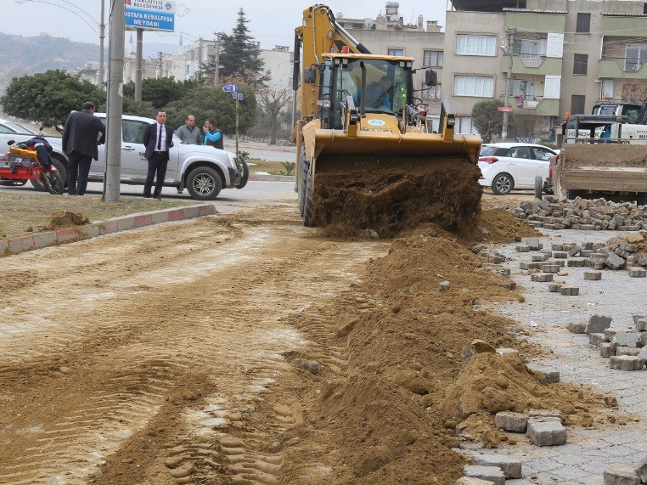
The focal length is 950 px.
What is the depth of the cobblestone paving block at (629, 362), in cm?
741.8
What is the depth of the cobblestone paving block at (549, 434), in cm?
554.7
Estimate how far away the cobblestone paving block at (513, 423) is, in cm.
572.7
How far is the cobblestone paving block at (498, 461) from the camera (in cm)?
496.9
